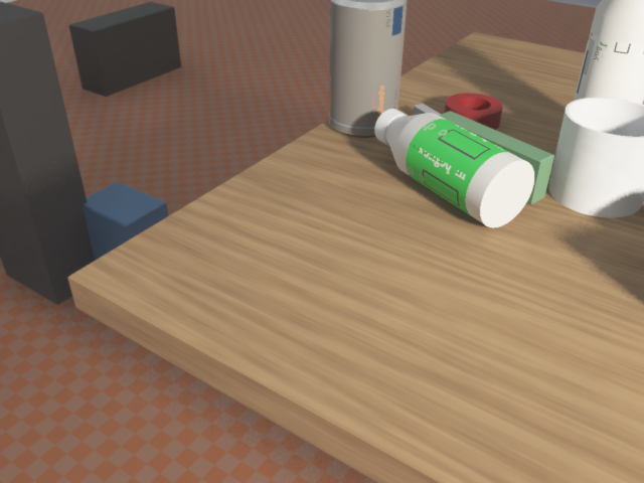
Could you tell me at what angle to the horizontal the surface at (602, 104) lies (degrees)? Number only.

88

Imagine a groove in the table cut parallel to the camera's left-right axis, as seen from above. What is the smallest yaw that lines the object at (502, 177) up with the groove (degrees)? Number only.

57

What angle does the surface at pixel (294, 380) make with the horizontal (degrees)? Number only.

0

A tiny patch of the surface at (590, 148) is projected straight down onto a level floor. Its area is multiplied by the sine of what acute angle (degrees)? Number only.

1

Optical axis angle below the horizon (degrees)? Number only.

35

